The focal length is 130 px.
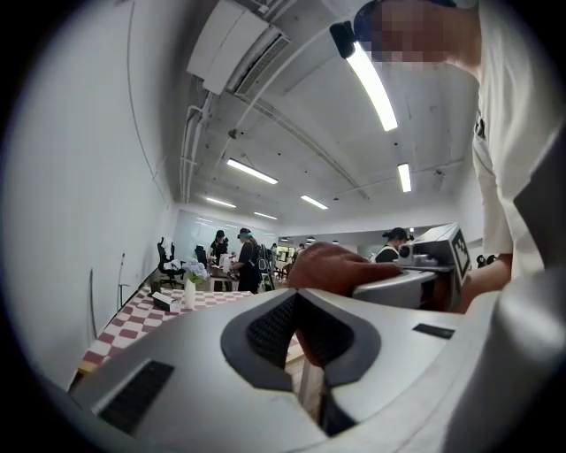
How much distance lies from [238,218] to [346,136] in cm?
449.3

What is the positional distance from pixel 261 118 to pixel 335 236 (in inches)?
175.01

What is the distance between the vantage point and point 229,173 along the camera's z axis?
12.790 feet

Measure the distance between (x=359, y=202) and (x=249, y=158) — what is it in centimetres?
376.7

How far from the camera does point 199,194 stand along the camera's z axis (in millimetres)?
4472

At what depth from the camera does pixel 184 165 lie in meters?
2.243

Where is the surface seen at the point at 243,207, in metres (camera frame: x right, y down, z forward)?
(-1.898, -0.679, 5.295)

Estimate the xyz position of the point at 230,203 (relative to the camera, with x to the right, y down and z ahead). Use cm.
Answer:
(-235.5, -82.9, 499.5)

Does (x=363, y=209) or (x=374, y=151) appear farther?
(x=363, y=209)

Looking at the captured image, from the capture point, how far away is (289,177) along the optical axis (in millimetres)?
3790

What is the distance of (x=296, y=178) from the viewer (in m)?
3.766

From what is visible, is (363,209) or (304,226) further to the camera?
(304,226)

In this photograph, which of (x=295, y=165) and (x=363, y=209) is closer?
(x=295, y=165)

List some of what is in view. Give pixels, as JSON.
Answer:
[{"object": "cloth", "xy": [334, 264]}]

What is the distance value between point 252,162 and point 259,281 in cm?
297.0

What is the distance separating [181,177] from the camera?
2648 millimetres

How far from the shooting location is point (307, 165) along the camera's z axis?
10.394ft

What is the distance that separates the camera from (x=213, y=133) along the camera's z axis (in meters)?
2.427
